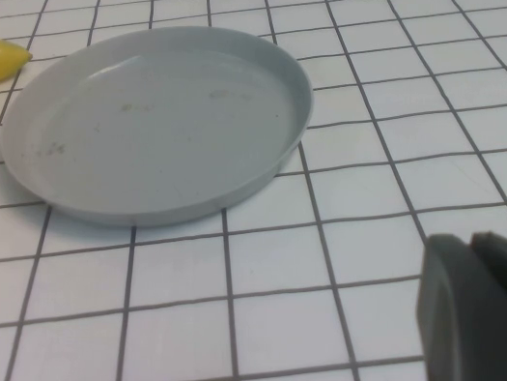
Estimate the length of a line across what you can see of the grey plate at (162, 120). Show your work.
Actual span ≈ 18.4 cm
Edge pixels: (3, 158), (312, 96)
Apparent span = √((312 − 3)² + (158 − 96)²) = 315 px
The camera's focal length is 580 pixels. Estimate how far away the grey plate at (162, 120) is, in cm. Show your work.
Distance from the camera = focal length × actual span / apparent span = 580 × 18.4 / 315 = 33.9 cm
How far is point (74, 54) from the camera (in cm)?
40.3
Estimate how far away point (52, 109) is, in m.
0.385
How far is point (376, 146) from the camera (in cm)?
34.4
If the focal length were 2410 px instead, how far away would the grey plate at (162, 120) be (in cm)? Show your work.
Distance from the camera = focal length × actual span / apparent span = 2410 × 18.4 / 315 = 140.8 cm
